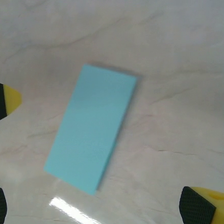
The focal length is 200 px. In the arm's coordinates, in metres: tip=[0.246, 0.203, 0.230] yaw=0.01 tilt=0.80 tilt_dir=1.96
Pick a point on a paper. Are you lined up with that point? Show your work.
Paper: pixel (92, 126)
Where the gripper would land, going straight down: (146, 183)
Gap right in the picture ≈ -0.079 m
Gap up in the picture ≈ 0.091 m
Picture right, in the arm's axes = (cos(yaw), sin(yaw)) = (cos(0.01), sin(0.01)) = (1.000, 0.010)
Picture up, in the arm's axes = (-sin(yaw), cos(yaw)) = (-0.010, 1.000)
Move = gap right · picture right + gap up · picture up = -0.079 · (1.000, 0.010) + 0.091 · (-0.010, 1.000) = (-0.080, 0.090) m
Target = tip + move = (0.246, 0.203) + (-0.080, 0.090) = (0.166, 0.293) m
Length of the move = √((-0.080)² + 0.090²) = 0.120 m
Lined up (within 0.02 m)? 0.120 ≥ 0.02, so no
